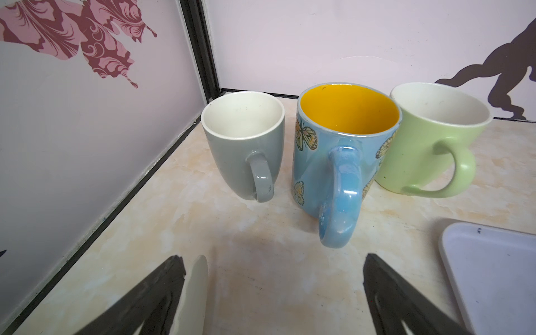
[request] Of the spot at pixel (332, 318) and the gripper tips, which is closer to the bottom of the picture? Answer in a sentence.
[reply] The spot at pixel (332, 318) is nearer the bottom of the picture than the gripper tips.
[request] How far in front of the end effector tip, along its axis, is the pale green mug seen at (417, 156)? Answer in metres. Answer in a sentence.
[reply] Moving straight along its axis, the tool tip reaches the level of the pale green mug seen at (417, 156) after 0.100 metres.
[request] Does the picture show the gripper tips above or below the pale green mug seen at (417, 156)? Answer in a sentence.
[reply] The gripper tips appear below the pale green mug seen at (417, 156) in the picture.
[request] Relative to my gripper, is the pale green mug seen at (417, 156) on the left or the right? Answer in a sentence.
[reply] To grasp the pale green mug seen at (417, 156), the jaws have to slide right.
